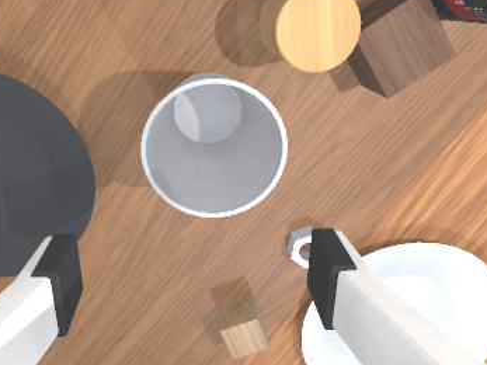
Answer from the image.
Before approaching the block at (399, 41), how far must I move horizontally and vertically to be lined up? 144 millimeters to the right, 63 millimeters up
Which of the two, the nut or the cup, is closer to the fingers of the gripper? The cup
how far left or right do the fingers have to go to be in line with the block at (242, 326) 44 millimeters to the right
